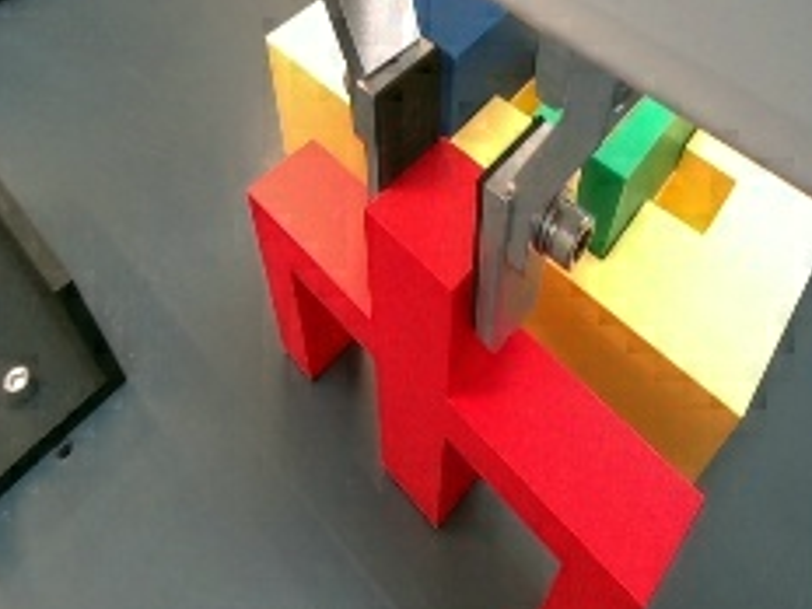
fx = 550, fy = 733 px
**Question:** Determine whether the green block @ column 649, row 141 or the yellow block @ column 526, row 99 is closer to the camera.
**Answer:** The green block, it seems.

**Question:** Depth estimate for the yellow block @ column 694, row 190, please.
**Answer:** I'd estimate 229 mm.

